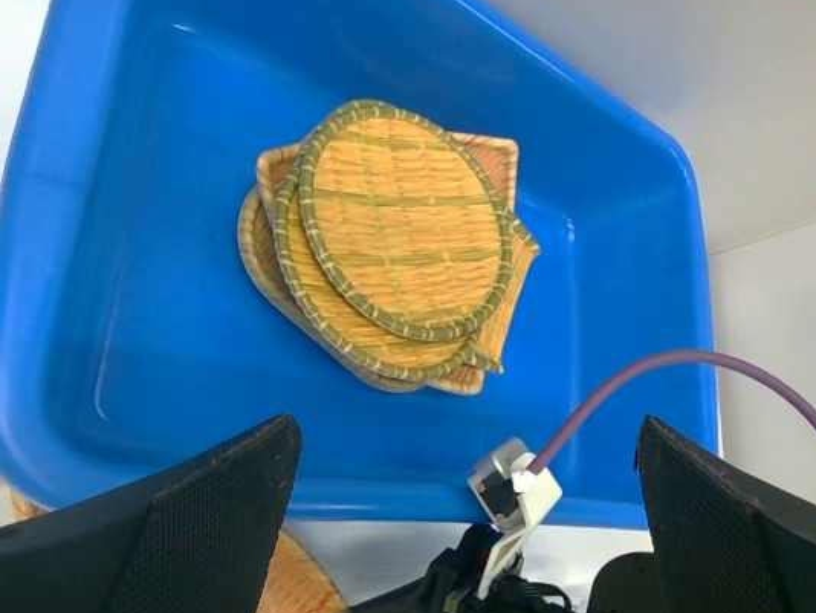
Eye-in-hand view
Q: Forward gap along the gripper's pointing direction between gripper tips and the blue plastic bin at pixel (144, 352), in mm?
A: roughly 157 mm
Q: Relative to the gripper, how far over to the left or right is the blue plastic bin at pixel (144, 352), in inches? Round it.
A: 8 in left
